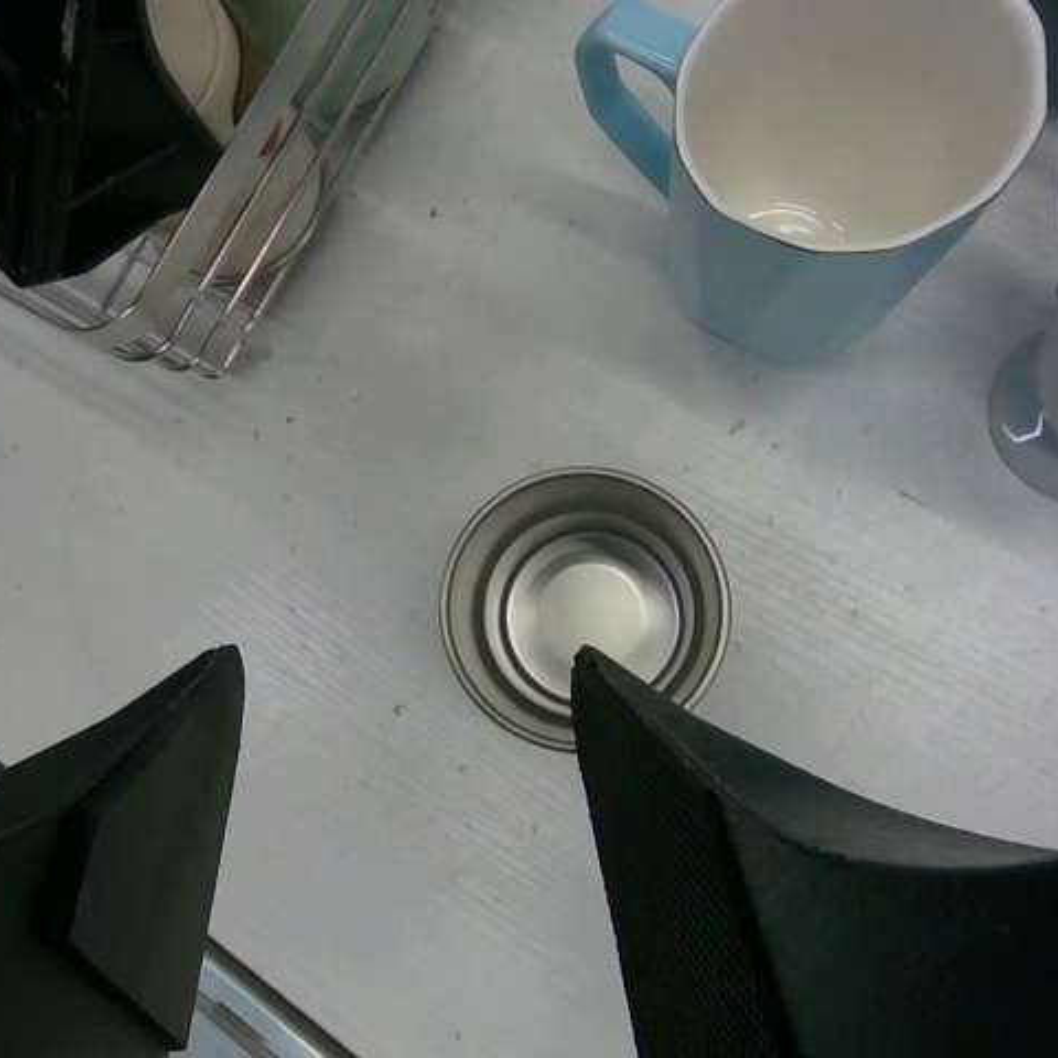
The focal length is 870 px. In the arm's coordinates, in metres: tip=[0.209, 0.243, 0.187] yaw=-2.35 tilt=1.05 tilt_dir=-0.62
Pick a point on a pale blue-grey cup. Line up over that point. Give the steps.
Pale blue-grey cup: at (849, 131)
Spot straight below the gripper: (499, 659)
Offset right in the image ≈ 0.101 m
Offset up in the image ≈ 0.144 m
Image right, in the arm's axes = (cos(yaw), sin(yaw)) = (cos(-2.35), sin(-2.35)) = (-0.703, -0.711)
Image up, in the arm's axes = (-sin(yaw), cos(yaw)) = (0.711, -0.703)
Move = offset right × image right + offset up × image up = 0.101 × (-0.703, -0.711) + 0.144 × (0.711, -0.703) = (0.031, -0.173) m
Target = tip + move = (0.209, 0.243) + (0.031, -0.173) = (0.240, 0.070) m
Length of the move = √(0.031² + (-0.173)²) = 0.176 m
Already lined up (within 0.02 m)? 0.176 ≥ 0.02, so no
